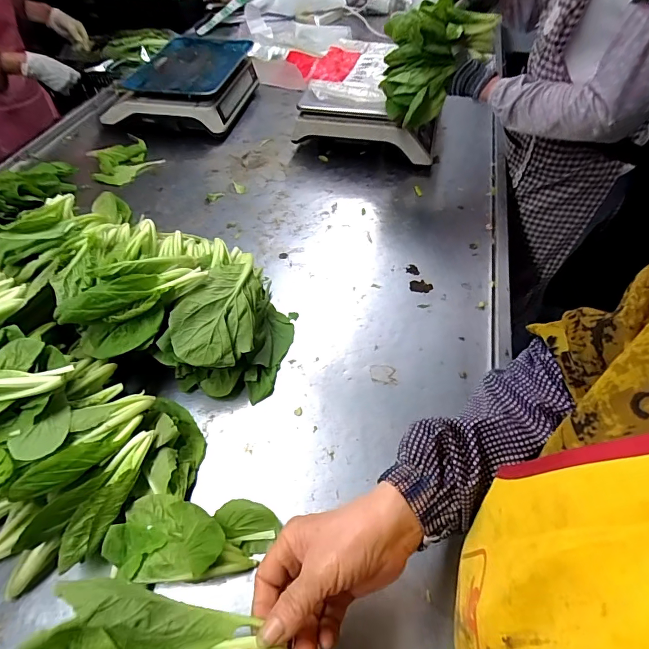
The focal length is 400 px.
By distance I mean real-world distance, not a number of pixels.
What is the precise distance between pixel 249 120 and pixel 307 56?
0.41 metres

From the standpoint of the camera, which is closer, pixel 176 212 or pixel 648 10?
pixel 648 10

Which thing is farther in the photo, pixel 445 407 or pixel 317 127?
pixel 317 127

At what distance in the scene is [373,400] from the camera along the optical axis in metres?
0.53

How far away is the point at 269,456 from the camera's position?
1.581 ft

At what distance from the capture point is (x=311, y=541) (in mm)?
291

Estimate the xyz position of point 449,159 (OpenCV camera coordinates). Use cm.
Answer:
(27.2, -36.0, 86.9)

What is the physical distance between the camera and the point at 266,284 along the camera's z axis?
658 millimetres

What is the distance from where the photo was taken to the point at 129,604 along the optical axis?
0.852 ft

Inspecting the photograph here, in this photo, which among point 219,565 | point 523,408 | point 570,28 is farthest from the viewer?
point 570,28

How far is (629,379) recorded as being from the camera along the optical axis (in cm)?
19.8

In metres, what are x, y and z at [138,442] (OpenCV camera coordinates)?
(-0.199, 0.126, 0.426)

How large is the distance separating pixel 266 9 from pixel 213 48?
61.9 cm

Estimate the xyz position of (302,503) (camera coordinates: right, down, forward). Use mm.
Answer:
(-24, 203, 450)

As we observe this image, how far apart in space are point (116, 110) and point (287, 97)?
441 mm

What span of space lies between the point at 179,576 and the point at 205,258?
0.37 metres

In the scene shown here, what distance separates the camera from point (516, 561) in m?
0.23

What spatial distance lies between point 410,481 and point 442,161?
0.76 metres

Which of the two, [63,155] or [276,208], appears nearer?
[276,208]

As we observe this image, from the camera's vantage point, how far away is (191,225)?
2.537 feet

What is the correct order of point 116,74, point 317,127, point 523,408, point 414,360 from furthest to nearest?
point 116,74 > point 317,127 > point 414,360 > point 523,408

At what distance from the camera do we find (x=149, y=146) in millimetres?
982

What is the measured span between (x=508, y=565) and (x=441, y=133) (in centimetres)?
94.4
